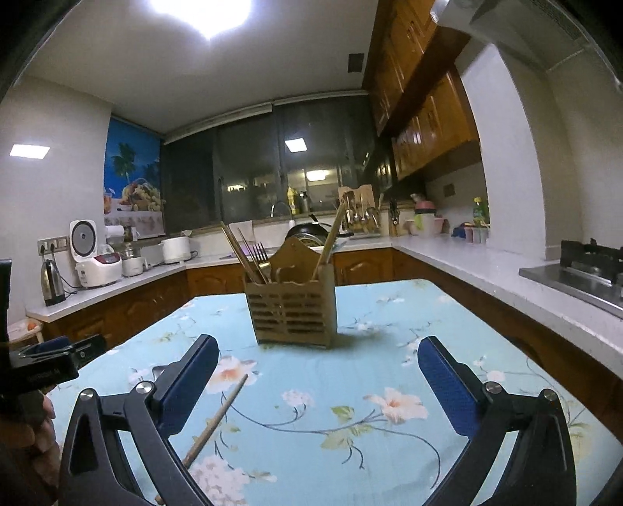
Prompt: what depth is the slatted wooden holder at 292,311 at
A. 0.1 meters
B. 0.2 meters
C. 0.4 meters
Response: C. 0.4 meters

Prompt: What is the Euclidean distance between the slatted wooden holder at 292,311 and point 391,151?
A. 1.3 meters
B. 3.2 meters
C. 0.8 meters
D. 2.0 meters
Response: D. 2.0 meters

Prompt: Report the depth value at point 242,287.
A. 1.5 meters
B. 0.8 meters
Response: A. 1.5 meters

Prompt: What's the range from the camera to point 244,129?
A. 1.1 meters
B. 0.6 meters
C. 3.4 meters
D. 2.0 meters
Response: D. 2.0 meters

Prompt: How far does point 252,92 lie from the point of view of this shot?
A. 0.8 meters
B. 0.2 meters
C. 0.4 meters
D. 1.7 meters
Response: D. 1.7 meters

Prompt: From the camera's point of view, which is nearer: point 463,227 or point 421,196?
A. point 463,227
B. point 421,196
Response: A. point 463,227

Prompt: Depth of point 144,299 from the viewer?
A. 1.1 meters
B. 0.7 meters
Response: A. 1.1 meters

